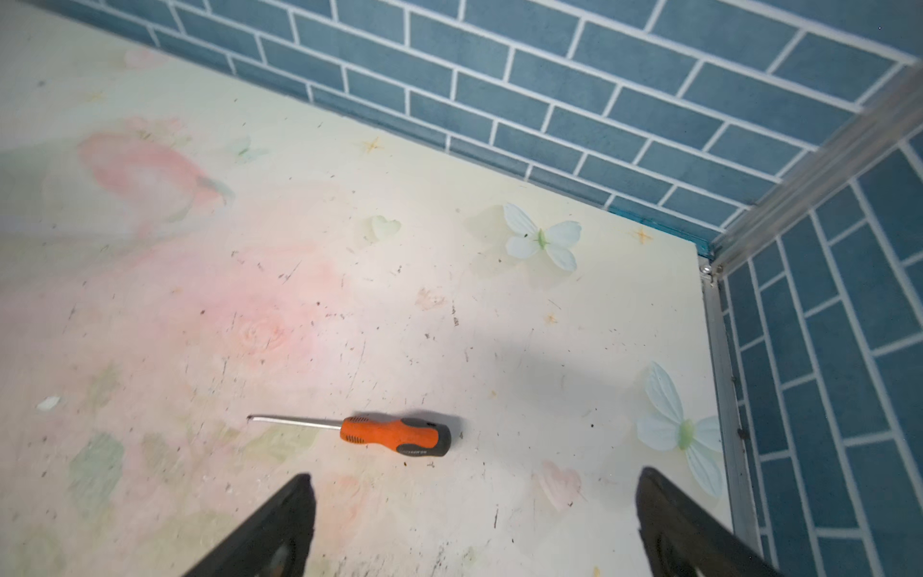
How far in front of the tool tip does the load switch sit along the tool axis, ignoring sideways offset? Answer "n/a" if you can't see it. n/a
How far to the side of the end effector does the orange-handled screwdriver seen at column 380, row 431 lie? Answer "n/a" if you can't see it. 0.064 m to the left
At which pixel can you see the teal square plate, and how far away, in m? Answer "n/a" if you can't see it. n/a
